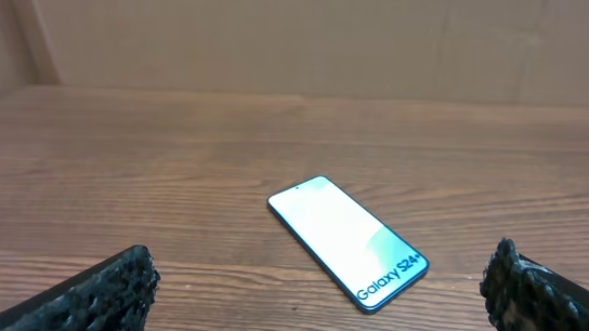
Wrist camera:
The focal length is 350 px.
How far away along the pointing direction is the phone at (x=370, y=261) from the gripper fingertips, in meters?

0.153 m.

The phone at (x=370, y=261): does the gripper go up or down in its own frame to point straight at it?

Down.

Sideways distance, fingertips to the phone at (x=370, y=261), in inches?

1.5 in right.

